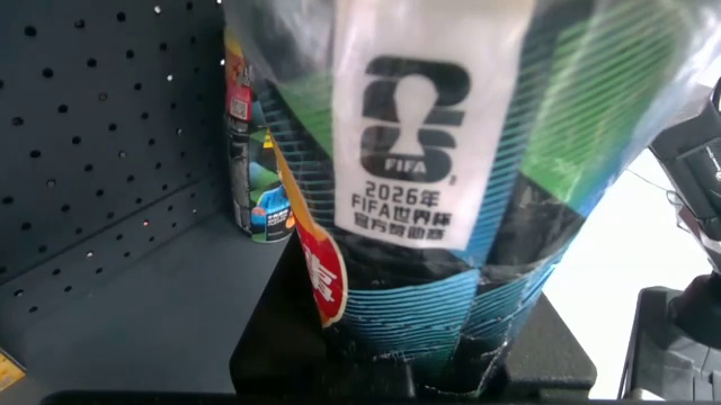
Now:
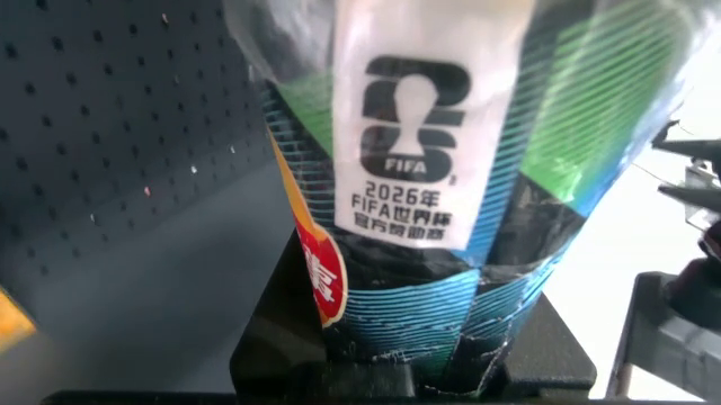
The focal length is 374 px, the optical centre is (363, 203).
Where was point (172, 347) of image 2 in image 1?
[172, 389]
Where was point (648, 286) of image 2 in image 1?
[653, 302]
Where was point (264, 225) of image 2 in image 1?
[265, 250]
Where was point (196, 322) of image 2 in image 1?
[197, 360]
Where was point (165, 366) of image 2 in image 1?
out of view
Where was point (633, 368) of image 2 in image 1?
[643, 392]
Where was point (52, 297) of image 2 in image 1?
[41, 337]
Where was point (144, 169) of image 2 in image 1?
[140, 196]
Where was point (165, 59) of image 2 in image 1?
[163, 83]
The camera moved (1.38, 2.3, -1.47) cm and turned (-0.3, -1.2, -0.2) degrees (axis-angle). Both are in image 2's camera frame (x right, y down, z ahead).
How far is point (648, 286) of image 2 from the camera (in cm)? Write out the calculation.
Same point in image 1: (653, 302)
Lens distortion: small
With the camera's turn undone = (653, 302) rotated by (0.3, 1.2, 0.2) degrees = (665, 303)
Parallax in x = 665 - 648 = 17 px
Pixels from centre = 665 - 363 = 302 px
Depth = (focal length * move right - pixels from centre * move ahead) / parallax = (374 * 1.38 - 302 * (-1.47)) / 17 = (516.12 - (-443.94)) / 17 = 960.06 / 17 = 56.5 cm
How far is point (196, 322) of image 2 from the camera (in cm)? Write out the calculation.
Same point in image 1: (197, 360)
Lens distortion: small
With the camera's turn undone = (197, 360) rotated by (0.3, 1.2, 0.2) degrees = (206, 356)
Parallax in y = 356 - 322 = 34 px
Pixels from centre = 356 - 203 = 153 px
Depth = (focal length * move down - pixels from centre * move ahead) / parallax = (374 * 2.3 - 153 * (-1.47)) / 34 = (860.2 - (-224.91)) / 34 = 1085.11 / 34 = 31.9 cm
